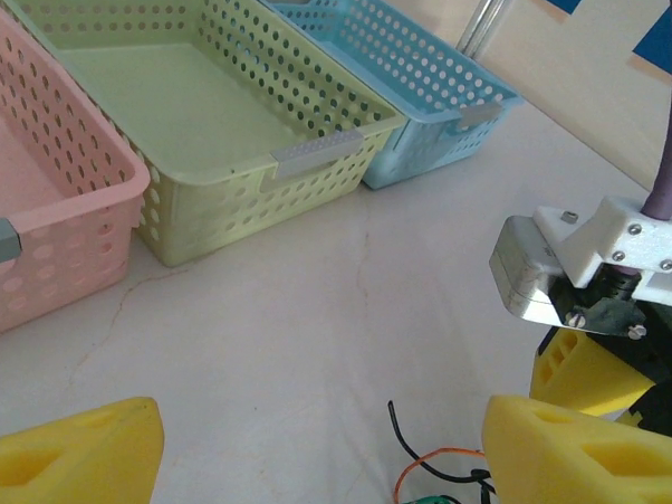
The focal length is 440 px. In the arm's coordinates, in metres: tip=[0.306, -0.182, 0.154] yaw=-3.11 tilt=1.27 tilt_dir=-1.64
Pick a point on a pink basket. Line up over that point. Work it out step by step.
Pink basket: pixel (53, 182)
Where the gripper would land: below the picture
Gap right in the picture ≈ -0.146 m
Gap up in the picture ≈ 0.198 m
Picture right, in the arm's axes = (cos(yaw), sin(yaw)) = (cos(-3.11), sin(-3.11)) = (-1.000, -0.032)
Picture up, in the arm's axes = (-sin(yaw), cos(yaw)) = (0.032, -1.000)
Move = gap right × picture right + gap up × picture up = -0.146 × (-1.000, -0.032) + 0.198 × (0.032, -1.000) = (0.152, -0.193) m
Target = tip + move = (0.306, -0.182) + (0.152, -0.193) = (0.458, -0.375) m
Length of the move = √(0.152² + (-0.193)²) = 0.246 m
Lined up before moving (within 0.02 m)? 0.246 ≥ 0.02, so no
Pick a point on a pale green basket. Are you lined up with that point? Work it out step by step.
Pale green basket: pixel (251, 130)
Where the gripper would land: below the picture
Gap right in the picture ≈ -0.027 m
Gap up in the picture ≈ 0.330 m
Picture right, in the arm's axes = (cos(yaw), sin(yaw)) = (cos(-3.11), sin(-3.11)) = (-1.000, -0.032)
Picture up, in the arm's axes = (-sin(yaw), cos(yaw)) = (0.032, -1.000)
Move = gap right × picture right + gap up × picture up = -0.027 × (-1.000, -0.032) + 0.330 × (0.032, -1.000) = (0.038, -0.329) m
Target = tip + move = (0.306, -0.182) + (0.038, -0.329) = (0.344, -0.511) m
Length of the move = √(0.038² + (-0.329)²) = 0.331 m
Lined up (within 0.02 m)? 0.331 ≥ 0.02, so no
